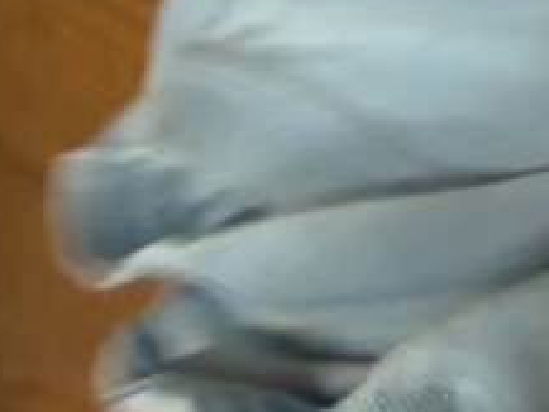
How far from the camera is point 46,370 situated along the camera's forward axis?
343 millimetres

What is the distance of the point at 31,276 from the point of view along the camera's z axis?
33.4 centimetres

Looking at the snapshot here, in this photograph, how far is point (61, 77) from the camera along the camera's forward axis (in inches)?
11.50

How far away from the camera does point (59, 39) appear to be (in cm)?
28.8

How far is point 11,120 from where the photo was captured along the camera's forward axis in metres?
0.319

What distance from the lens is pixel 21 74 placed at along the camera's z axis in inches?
12.14

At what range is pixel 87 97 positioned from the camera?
285 millimetres

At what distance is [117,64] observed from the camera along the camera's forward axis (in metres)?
0.270
